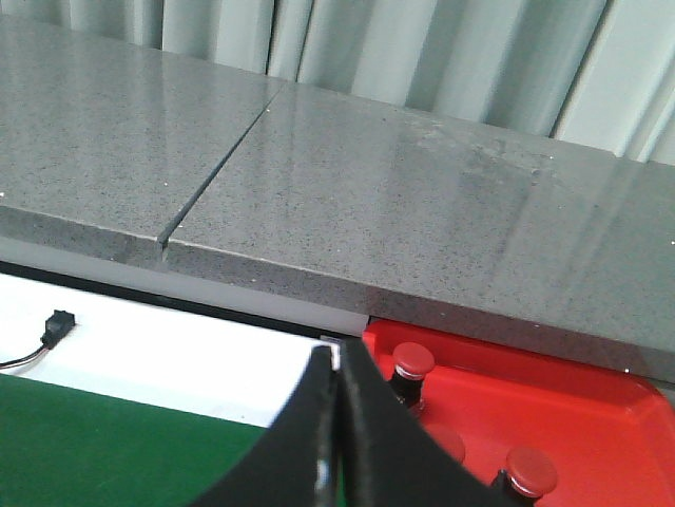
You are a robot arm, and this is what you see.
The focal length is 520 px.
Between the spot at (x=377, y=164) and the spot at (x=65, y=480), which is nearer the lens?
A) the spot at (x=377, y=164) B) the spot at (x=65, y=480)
B) the spot at (x=65, y=480)

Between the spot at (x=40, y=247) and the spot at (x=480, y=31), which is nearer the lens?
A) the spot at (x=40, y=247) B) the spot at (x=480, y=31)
A) the spot at (x=40, y=247)

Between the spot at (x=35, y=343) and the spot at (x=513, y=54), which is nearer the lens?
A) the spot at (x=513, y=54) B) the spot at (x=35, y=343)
B) the spot at (x=35, y=343)

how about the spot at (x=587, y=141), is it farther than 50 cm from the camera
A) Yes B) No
A) Yes

